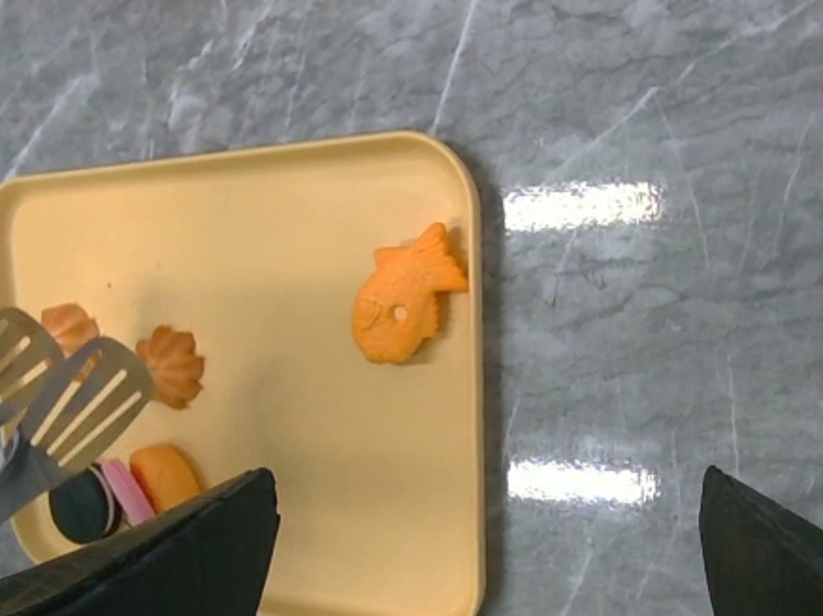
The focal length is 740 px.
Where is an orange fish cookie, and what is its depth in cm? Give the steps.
Pixel: (396, 309)
Edges: (353, 323), (462, 272)
Size in the image = √((462 - 353)² + (323 - 272)²) = 120 px
Actual size ≈ 5.1 cm
Distance from the camera = focal length · actual size / size in the image = 740 · 5.1 / 120 = 31.4 cm
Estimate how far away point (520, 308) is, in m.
0.301
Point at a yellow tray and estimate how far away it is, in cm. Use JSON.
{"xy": [242, 251], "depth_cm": 35.1}
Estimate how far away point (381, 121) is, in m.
0.316
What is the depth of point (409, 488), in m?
0.330
